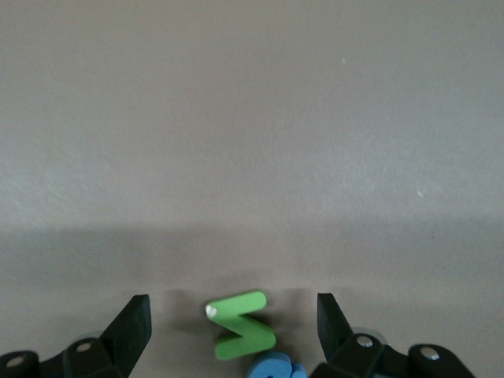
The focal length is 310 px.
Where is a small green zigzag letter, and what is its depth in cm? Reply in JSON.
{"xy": [240, 325], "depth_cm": 15.7}
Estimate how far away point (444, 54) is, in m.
0.181
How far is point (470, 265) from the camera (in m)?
0.170
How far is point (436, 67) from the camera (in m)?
0.180
